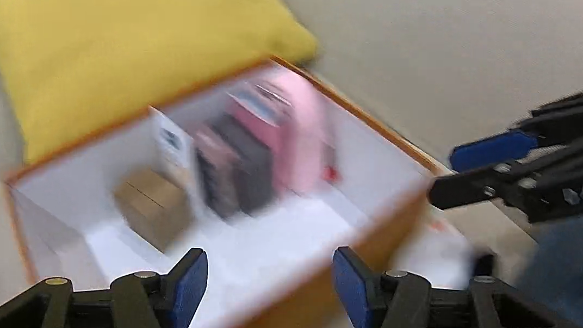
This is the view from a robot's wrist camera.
Does the small brown carton at pixel x=153, y=205 measure wider than 2 inches?
Yes.
So to get the small brown carton at pixel x=153, y=205 to the yellow cushion at pixel x=123, y=26, are we moving it closer to the camera or farther from the camera?
Farther.
To get the yellow cushion at pixel x=123, y=26 to the small brown carton at pixel x=153, y=205, which way does it have to go in the frame: down or up?
Down.
which way must the small brown carton at pixel x=153, y=205 travel sideways to end up centred in the photo?
Right.
